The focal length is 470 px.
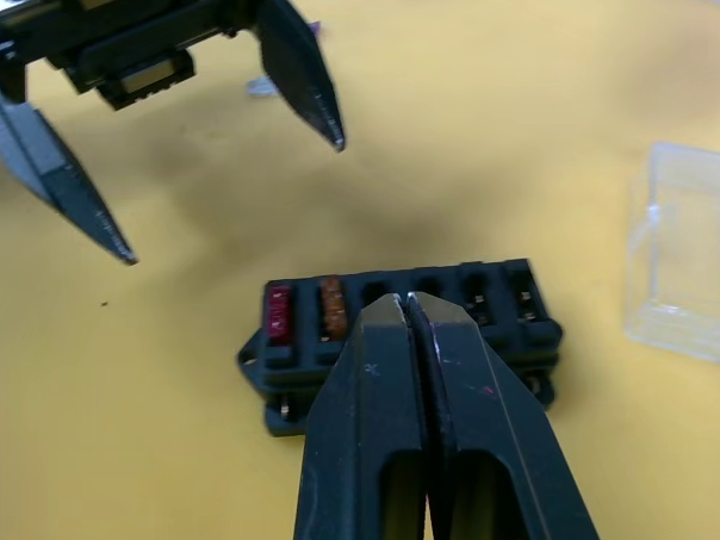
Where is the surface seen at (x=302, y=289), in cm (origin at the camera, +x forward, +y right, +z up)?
(15.2, -1.9, -0.6)

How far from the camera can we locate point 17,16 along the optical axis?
0.441 feet

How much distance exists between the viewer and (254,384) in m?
0.15

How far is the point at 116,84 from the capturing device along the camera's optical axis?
16.1 centimetres

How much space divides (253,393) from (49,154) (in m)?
0.09

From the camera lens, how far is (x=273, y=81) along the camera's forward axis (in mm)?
191

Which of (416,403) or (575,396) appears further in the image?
(575,396)

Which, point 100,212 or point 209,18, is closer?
point 100,212

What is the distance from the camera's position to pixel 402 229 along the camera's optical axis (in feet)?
0.65

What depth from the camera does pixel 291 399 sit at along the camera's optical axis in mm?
145

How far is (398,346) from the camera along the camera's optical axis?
0.232ft

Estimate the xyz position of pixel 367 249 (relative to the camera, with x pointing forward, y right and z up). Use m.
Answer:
(0.191, 0.003, 0.008)

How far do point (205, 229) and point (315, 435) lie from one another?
152mm

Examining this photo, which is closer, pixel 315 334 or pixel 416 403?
pixel 416 403

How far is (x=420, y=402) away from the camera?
6.4 centimetres

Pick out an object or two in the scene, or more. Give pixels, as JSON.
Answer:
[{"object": "tiny grey chip", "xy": [259, 88]}]

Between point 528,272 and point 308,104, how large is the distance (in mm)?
100

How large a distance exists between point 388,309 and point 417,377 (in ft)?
0.06
